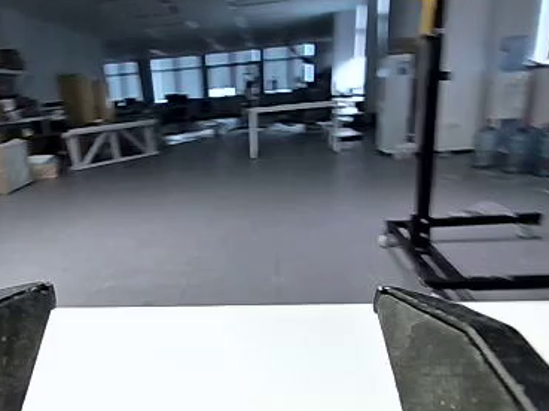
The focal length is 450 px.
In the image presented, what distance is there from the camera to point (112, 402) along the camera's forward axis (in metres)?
0.306

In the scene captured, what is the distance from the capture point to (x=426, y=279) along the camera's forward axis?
2108 mm

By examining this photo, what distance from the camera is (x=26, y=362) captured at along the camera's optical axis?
0.076 metres

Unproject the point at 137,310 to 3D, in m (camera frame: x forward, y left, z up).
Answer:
(0.449, 0.143, -0.109)

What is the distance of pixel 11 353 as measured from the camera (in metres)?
0.072

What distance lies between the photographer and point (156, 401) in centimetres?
30.6

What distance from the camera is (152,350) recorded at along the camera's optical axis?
1.225ft

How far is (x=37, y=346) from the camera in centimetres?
8.2

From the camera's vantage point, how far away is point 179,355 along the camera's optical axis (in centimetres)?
36.4

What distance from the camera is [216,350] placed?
37.0cm

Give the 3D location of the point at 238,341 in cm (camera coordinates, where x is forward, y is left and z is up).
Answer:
(38.2, 3.1, -11.9)

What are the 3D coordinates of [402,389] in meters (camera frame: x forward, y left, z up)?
(0.084, -0.024, -0.035)
